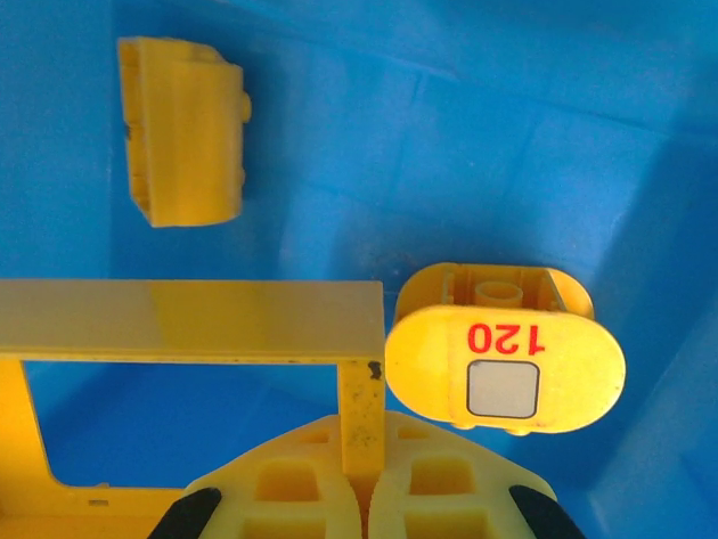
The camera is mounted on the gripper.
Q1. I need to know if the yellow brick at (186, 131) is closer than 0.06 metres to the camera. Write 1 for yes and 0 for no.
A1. 0

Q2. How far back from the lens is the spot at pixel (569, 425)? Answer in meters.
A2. 0.119 metres

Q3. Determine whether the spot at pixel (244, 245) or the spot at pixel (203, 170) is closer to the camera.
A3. The spot at pixel (203, 170)

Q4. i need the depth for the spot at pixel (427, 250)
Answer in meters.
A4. 0.147 metres

